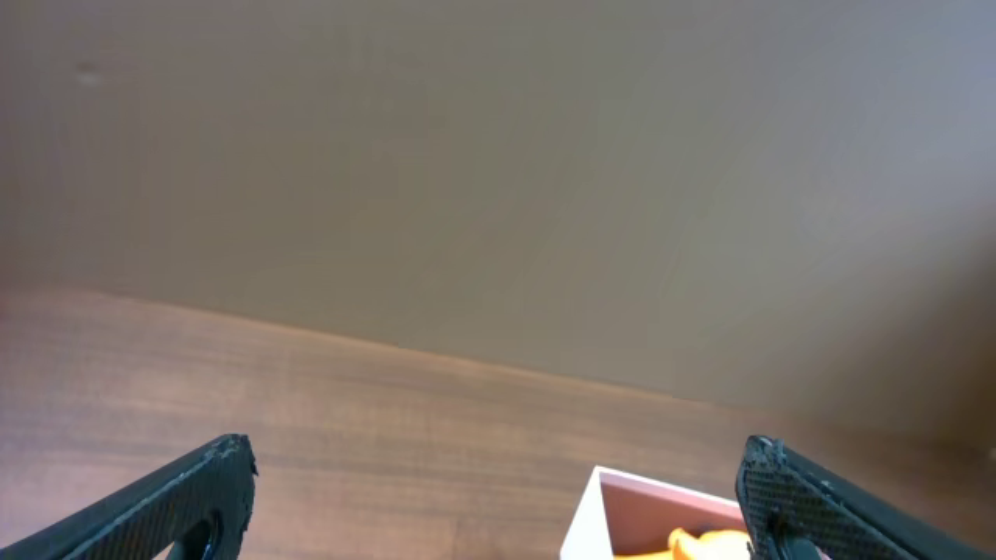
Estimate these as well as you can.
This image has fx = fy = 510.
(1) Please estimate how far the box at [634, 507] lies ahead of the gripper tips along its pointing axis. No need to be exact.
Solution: About 204 mm
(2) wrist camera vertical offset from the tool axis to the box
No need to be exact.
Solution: Down: 259 mm
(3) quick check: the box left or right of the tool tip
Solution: Right
